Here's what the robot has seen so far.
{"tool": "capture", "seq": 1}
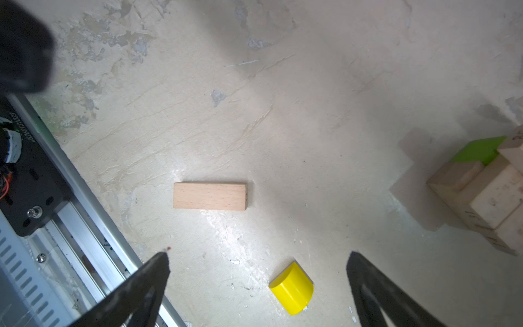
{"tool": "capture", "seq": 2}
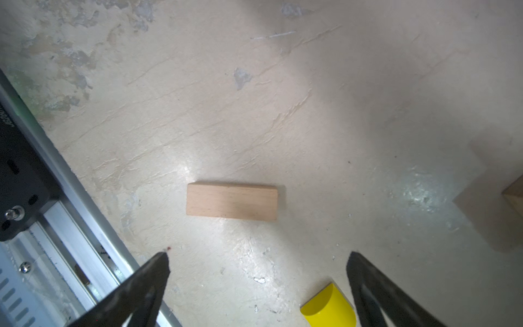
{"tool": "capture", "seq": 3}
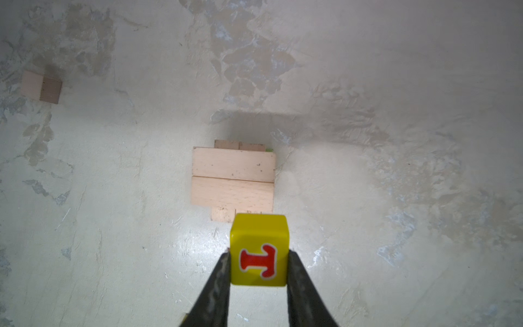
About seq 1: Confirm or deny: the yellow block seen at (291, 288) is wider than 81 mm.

No.

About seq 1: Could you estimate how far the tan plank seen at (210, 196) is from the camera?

It's 186 mm away.

